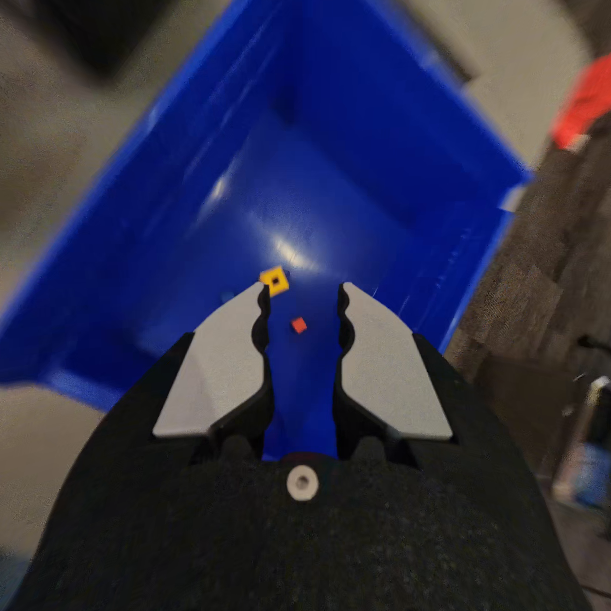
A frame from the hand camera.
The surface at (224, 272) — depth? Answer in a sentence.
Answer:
The estimated depth of the surface at (224, 272) from the camera is 22.9 cm.
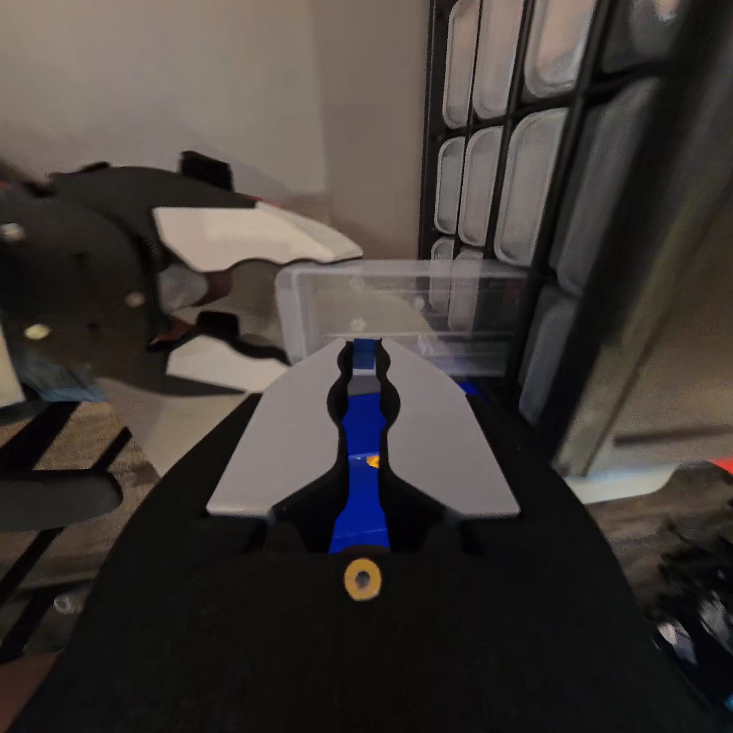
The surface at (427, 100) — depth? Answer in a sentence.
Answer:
The estimated depth of the surface at (427, 100) from the camera is 21.0 cm.
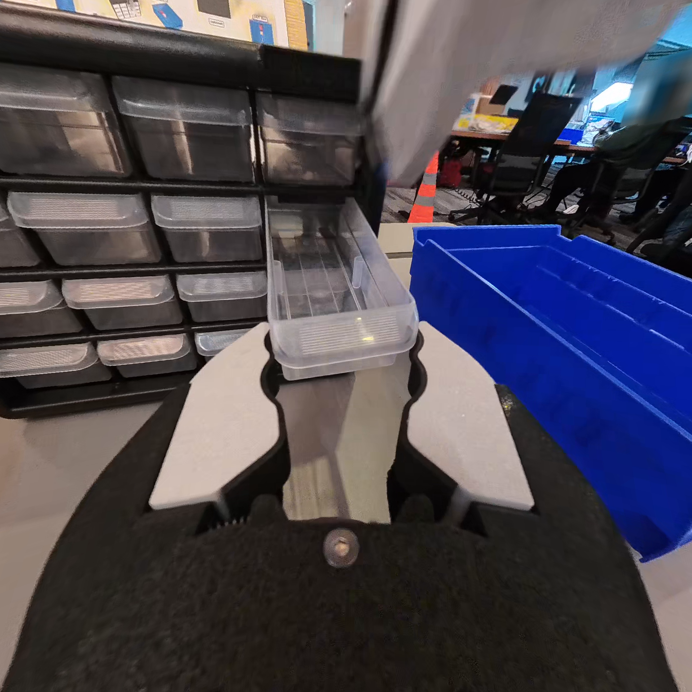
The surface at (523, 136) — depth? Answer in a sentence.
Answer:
The estimated depth of the surface at (523, 136) from the camera is 216.5 cm.
